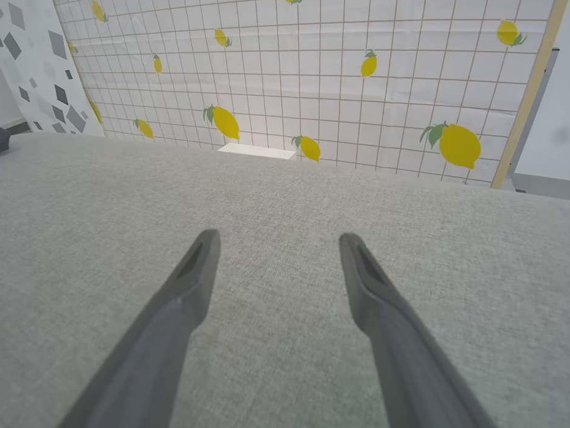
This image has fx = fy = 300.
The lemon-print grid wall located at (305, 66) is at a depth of 25.9 inches.
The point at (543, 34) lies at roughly 18.8 inches from the camera.
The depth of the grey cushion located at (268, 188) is 8.3 inches.
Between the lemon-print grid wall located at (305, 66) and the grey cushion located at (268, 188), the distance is 21.5 inches.
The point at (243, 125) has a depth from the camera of 31.7 inches.
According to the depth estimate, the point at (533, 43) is 19.2 inches from the camera.
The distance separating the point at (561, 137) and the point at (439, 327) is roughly 32.1 inches.
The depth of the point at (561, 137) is 26.7 inches.
